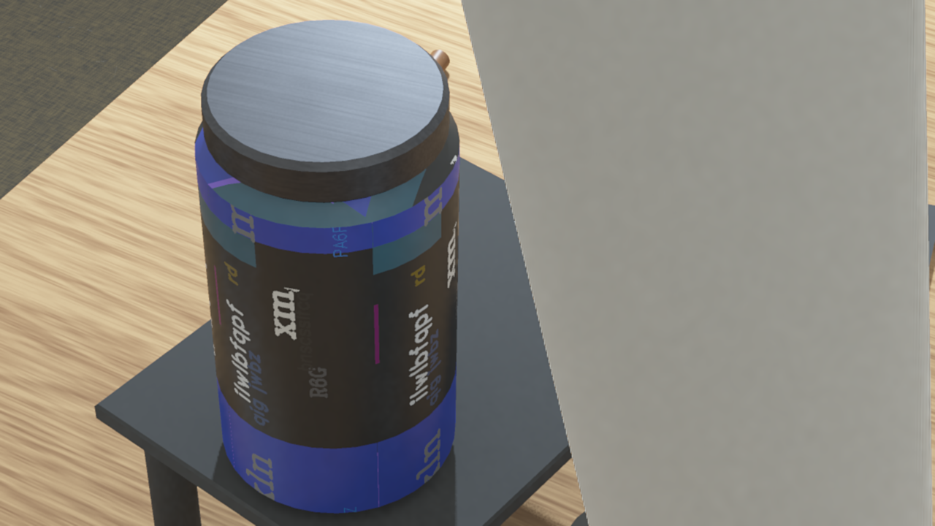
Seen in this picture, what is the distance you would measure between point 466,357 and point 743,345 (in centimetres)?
34.7

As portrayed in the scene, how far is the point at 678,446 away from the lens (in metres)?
0.40

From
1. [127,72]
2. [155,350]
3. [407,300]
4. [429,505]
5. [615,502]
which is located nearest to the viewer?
[615,502]

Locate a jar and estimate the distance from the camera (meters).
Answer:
(331, 261), 0.576 meters

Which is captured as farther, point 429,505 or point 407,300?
point 429,505

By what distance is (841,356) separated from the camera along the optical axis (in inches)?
15.00

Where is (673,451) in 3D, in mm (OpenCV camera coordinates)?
(41, 38, 400)

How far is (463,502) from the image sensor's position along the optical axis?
0.66 meters

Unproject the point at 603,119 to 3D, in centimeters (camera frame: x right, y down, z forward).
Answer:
(2.3, -2.4, 33.1)

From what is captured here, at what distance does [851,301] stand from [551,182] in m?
0.06

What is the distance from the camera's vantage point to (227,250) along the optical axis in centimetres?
58.9

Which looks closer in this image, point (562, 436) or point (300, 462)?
point (300, 462)

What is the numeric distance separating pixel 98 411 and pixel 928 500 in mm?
330

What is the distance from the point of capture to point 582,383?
15.88 inches

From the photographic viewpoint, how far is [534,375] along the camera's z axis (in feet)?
2.32

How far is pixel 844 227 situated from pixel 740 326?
27 millimetres

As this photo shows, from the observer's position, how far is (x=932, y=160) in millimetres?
918

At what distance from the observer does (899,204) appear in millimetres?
367
